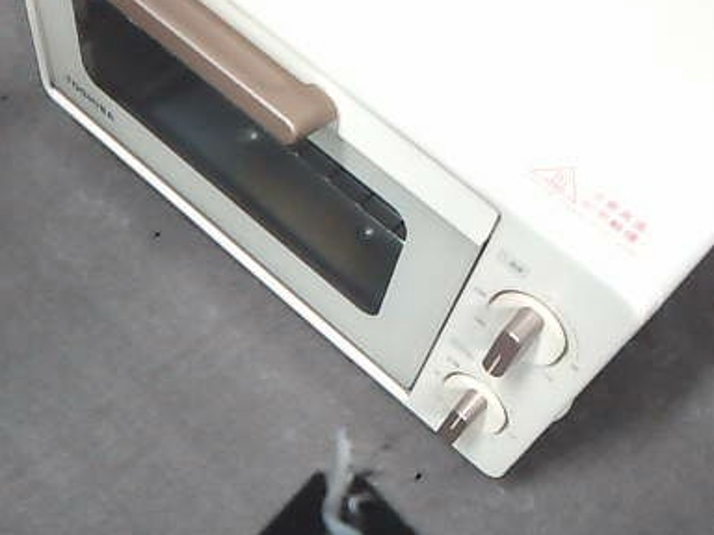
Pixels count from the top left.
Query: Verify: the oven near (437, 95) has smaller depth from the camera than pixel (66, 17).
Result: Yes.
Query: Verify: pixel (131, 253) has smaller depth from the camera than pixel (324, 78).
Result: No.
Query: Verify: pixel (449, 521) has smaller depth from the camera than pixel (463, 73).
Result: No.
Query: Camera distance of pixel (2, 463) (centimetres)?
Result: Roughly 42cm.
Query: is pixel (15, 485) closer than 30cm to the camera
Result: No.
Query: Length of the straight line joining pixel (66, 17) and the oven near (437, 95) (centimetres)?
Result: Roughly 23cm.
